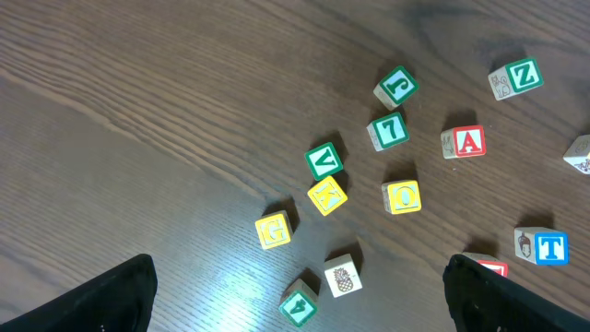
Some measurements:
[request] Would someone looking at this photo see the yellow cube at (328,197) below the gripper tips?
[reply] No.
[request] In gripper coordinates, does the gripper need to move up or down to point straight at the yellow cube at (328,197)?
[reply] Down.
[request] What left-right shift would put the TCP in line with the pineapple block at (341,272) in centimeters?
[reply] Right: 4 cm.
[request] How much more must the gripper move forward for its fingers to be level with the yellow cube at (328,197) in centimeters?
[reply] 18 cm.
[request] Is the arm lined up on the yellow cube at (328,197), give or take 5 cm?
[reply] No.
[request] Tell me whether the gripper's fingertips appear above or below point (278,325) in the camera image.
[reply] Above.
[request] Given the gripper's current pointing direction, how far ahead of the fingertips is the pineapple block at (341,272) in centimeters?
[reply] 15 cm.
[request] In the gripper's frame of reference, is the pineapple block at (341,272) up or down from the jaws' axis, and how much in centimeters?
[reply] Down: 15 cm.
